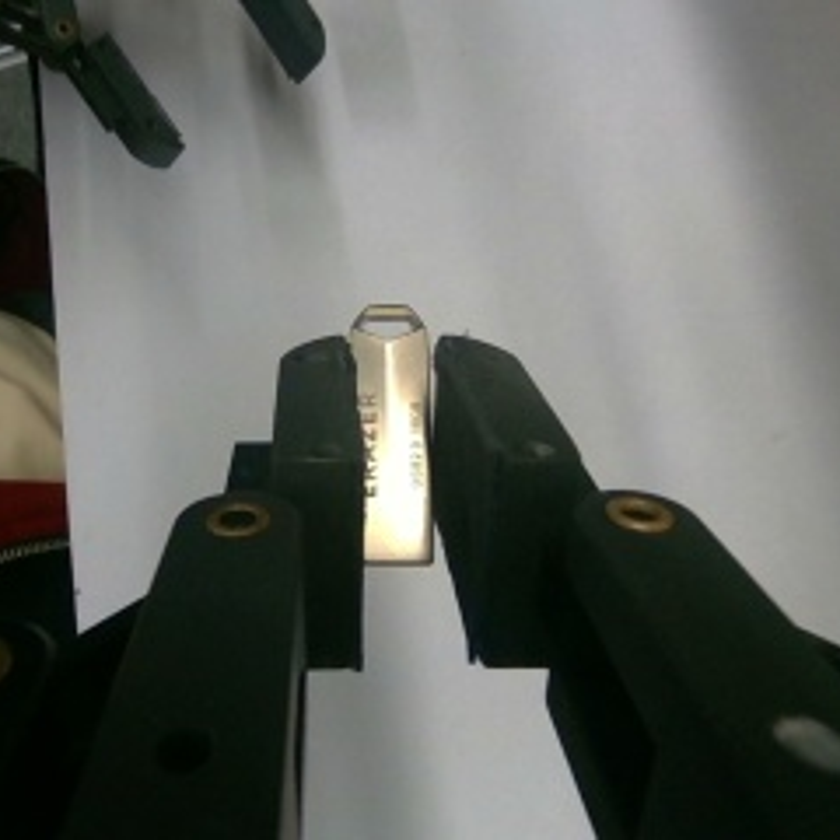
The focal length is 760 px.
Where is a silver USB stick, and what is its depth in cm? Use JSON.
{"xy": [393, 435], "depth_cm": 9.8}
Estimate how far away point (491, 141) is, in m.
0.295
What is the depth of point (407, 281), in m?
0.285
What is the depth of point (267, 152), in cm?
31.4
